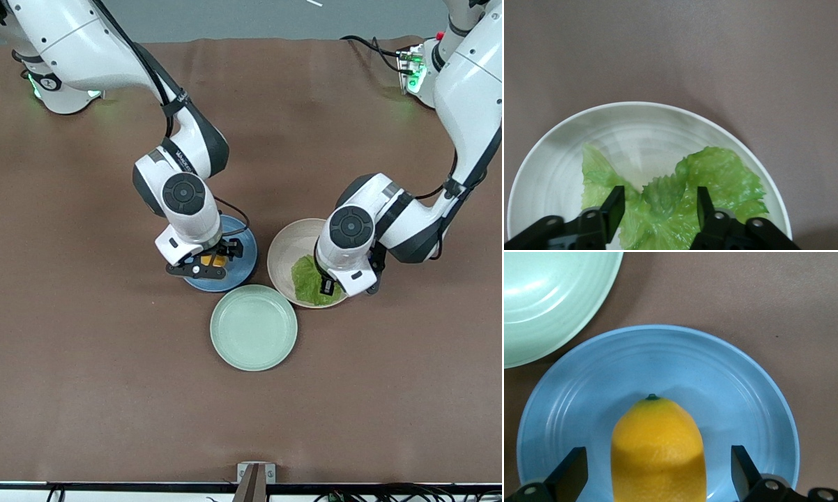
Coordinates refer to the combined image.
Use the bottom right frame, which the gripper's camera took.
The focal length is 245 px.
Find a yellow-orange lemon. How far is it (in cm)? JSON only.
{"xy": [658, 452], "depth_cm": 13.7}
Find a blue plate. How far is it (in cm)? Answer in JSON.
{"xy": [743, 399], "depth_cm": 17.1}
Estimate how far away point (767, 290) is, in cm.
17.1
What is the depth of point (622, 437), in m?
0.15
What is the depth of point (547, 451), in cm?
17.5
